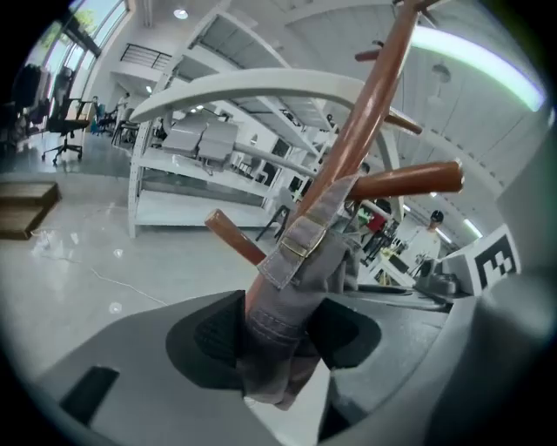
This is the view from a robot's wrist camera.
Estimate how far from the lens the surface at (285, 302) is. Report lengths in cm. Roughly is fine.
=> Roughly 7 centimetres
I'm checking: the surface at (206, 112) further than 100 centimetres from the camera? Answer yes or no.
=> Yes
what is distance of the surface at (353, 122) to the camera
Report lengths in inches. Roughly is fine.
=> Roughly 4 inches
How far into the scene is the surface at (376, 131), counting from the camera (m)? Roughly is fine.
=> Roughly 0.09 metres
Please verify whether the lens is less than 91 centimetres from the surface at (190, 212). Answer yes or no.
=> No
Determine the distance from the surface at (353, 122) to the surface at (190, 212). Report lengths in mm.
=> Roughly 1654 millimetres
